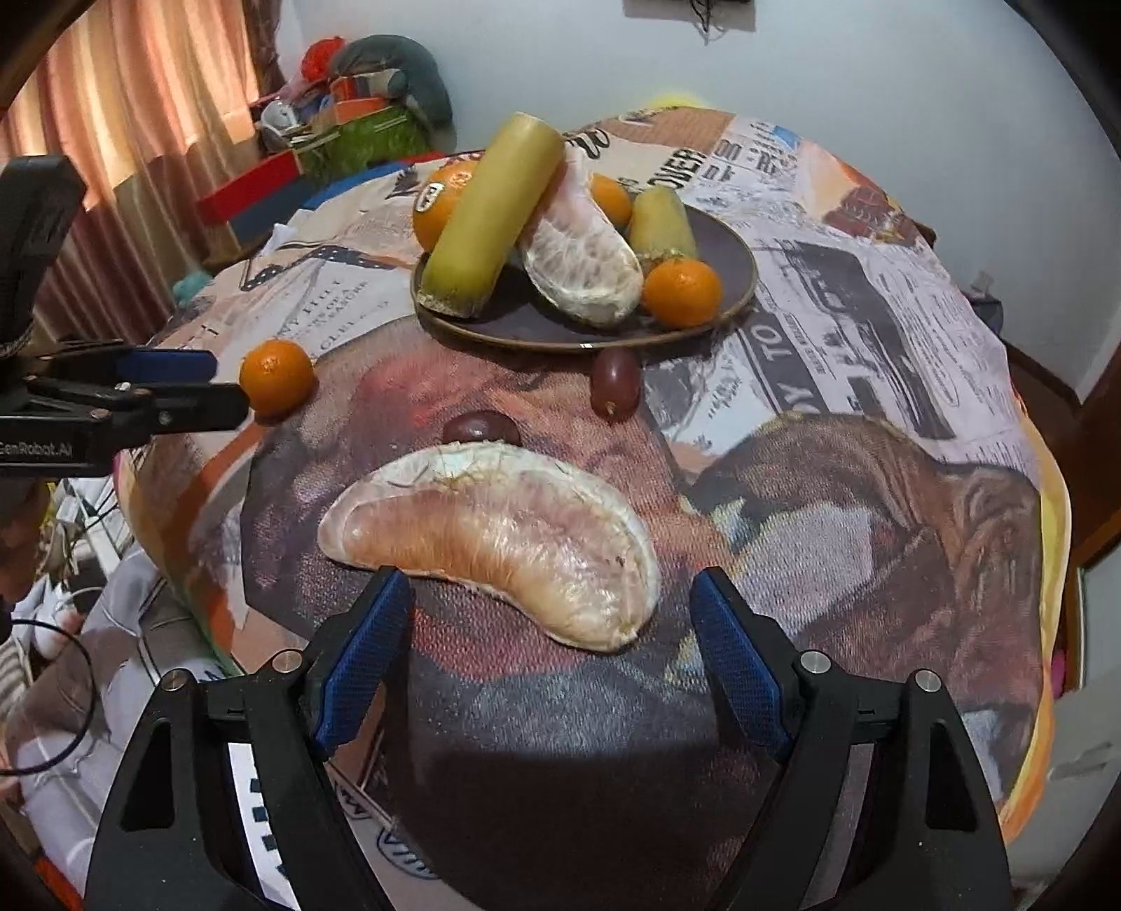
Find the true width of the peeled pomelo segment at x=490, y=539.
It measures about 1.6 inches.
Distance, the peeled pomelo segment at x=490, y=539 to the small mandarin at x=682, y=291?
I get 4.7 inches.
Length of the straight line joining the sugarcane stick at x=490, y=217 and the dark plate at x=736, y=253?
5.4 inches
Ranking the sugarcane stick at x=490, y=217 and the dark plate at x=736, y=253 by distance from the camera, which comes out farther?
The dark plate is the more distant one.
